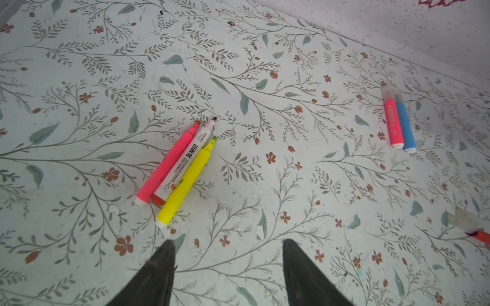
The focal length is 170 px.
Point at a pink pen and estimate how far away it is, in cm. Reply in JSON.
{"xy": [390, 104], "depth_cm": 34.0}
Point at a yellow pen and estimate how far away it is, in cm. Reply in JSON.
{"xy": [179, 193], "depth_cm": 19.9}
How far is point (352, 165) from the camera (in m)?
0.285
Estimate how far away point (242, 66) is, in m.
0.302
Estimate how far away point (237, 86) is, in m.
0.286
